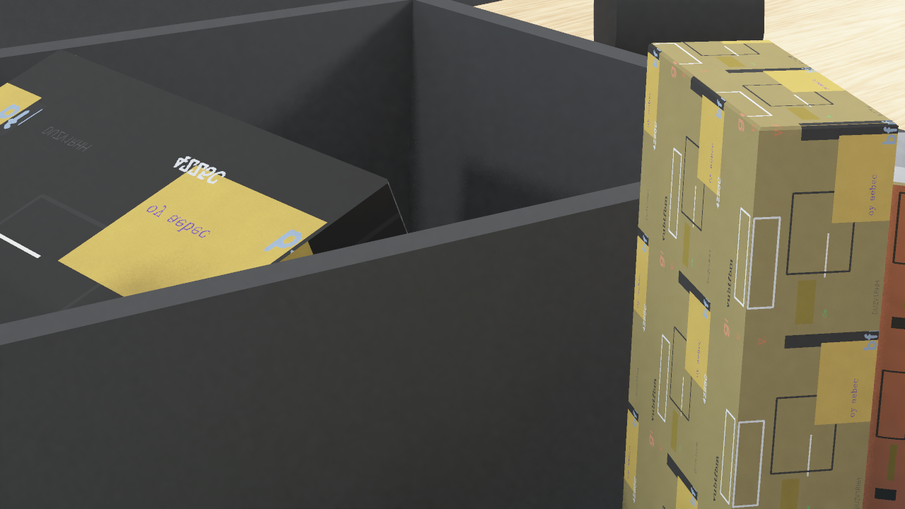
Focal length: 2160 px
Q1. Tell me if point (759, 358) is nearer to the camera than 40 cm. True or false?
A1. False.

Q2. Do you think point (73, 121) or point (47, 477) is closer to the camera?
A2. point (47, 477)

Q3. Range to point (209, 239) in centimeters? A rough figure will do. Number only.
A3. 70

